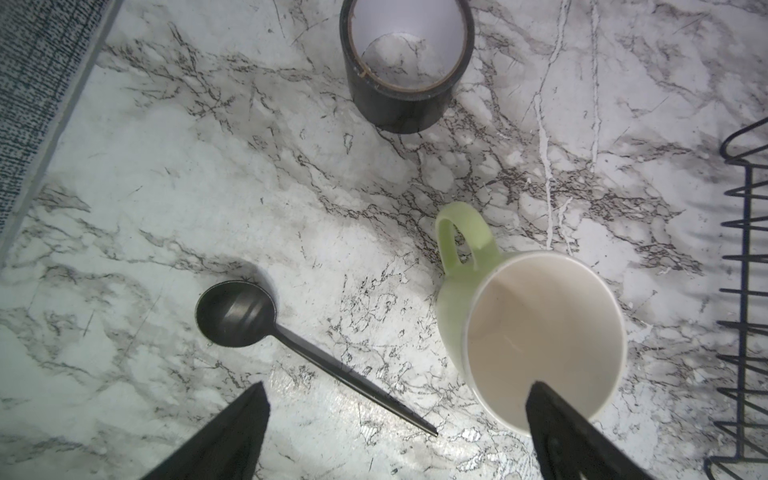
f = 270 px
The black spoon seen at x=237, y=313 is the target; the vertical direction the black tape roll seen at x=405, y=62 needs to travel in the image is down.
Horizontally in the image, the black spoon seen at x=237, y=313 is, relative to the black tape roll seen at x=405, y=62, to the left.
